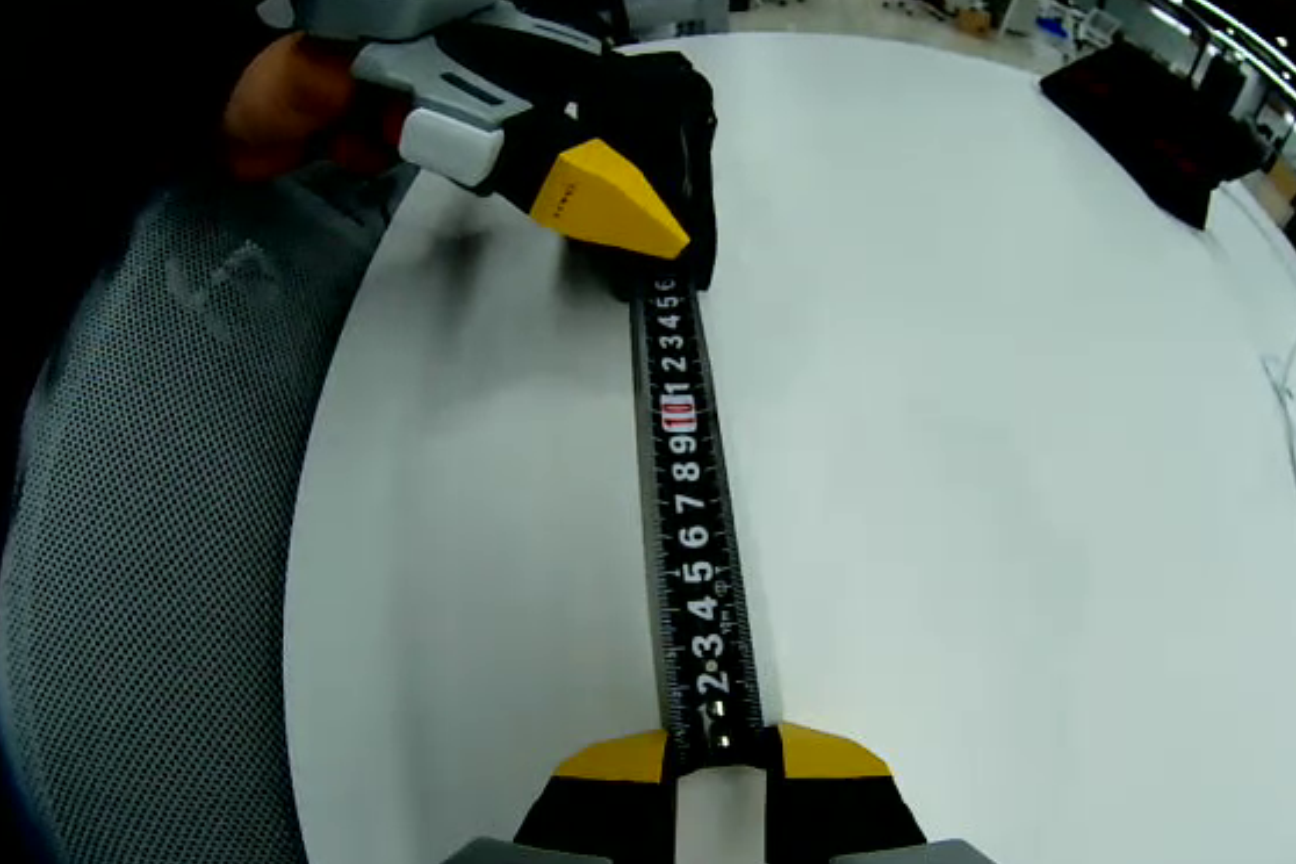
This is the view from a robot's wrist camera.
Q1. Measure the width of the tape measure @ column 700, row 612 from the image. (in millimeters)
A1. About 23 millimeters.

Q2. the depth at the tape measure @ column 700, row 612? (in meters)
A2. It's roughly 0.117 meters from the lens.

